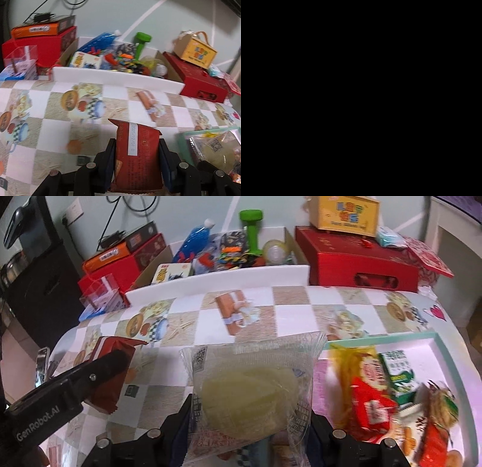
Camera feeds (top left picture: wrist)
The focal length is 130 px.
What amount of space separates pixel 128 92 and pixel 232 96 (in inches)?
30.16

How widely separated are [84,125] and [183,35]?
582mm

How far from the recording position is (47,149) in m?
0.18

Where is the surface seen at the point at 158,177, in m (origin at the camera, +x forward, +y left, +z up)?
(0.084, -0.029, -0.064)

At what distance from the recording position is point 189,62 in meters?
0.57

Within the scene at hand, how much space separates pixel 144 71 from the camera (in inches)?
19.11

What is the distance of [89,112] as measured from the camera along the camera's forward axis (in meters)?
0.26

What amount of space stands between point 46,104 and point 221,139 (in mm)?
320

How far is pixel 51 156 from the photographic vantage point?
17.6 centimetres

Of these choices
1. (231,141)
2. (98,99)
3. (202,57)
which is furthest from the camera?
(202,57)

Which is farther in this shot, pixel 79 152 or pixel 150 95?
pixel 150 95

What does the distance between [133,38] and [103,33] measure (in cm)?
15.9

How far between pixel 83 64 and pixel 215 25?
2.395ft

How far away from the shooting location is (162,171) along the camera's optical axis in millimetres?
81

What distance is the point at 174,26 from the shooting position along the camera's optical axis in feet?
1.70

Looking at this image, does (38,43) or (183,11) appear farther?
(183,11)

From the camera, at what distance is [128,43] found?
0.54 meters

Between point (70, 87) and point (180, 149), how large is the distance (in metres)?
0.29

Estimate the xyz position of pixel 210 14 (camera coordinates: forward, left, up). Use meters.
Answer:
(0.443, -0.464, 0.480)

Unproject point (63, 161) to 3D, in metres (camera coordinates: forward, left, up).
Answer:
(0.177, 0.100, -0.102)

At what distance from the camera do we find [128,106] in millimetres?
287

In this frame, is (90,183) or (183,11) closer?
(90,183)

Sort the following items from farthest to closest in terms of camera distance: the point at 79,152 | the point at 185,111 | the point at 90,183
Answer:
the point at 185,111 > the point at 79,152 > the point at 90,183
